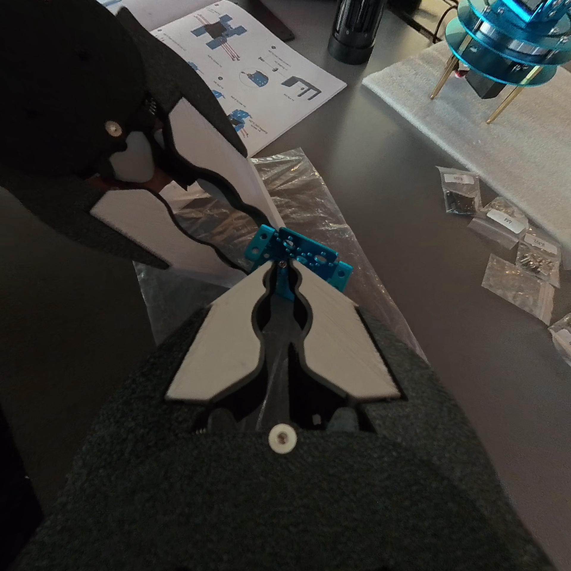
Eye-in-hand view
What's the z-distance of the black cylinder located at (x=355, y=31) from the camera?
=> 275 millimeters
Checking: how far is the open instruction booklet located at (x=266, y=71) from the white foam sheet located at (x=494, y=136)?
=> 272 millimeters
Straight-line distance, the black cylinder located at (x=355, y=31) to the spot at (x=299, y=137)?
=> 155 millimeters
